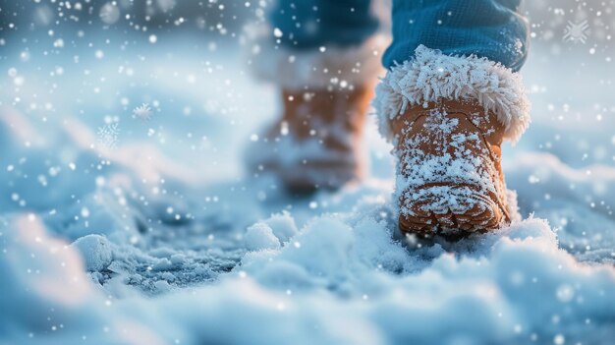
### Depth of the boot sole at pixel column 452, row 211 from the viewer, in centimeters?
It's 69.6 cm away.

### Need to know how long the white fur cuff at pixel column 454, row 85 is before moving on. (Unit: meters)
Maybe 0.128 m.

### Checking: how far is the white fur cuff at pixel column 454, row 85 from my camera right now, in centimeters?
Maybe 74.7 cm.

